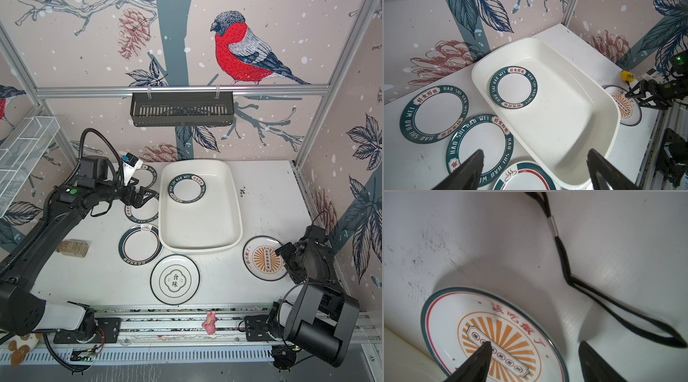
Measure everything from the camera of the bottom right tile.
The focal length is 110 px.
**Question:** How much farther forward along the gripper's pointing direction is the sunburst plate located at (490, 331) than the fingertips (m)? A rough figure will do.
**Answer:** 0.02

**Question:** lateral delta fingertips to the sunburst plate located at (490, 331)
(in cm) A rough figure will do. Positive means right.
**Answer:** -5

